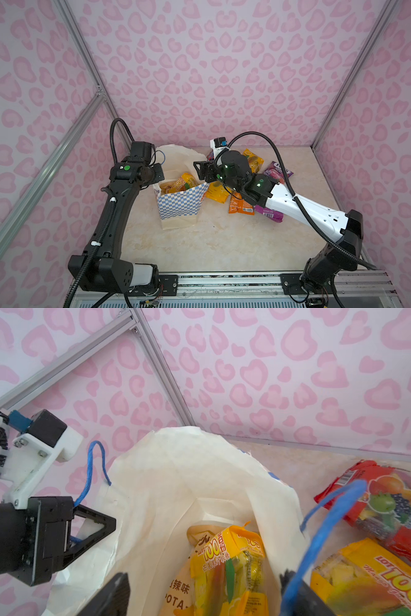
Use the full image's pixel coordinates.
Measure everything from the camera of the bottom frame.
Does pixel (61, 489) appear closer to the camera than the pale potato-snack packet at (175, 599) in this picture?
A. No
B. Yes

A.

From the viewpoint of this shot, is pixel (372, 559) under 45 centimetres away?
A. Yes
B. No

A.

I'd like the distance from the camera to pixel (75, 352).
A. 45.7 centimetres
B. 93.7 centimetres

A.

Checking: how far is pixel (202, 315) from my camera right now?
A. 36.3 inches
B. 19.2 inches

B.

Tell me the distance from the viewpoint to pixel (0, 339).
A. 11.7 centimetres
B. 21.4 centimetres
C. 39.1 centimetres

C.

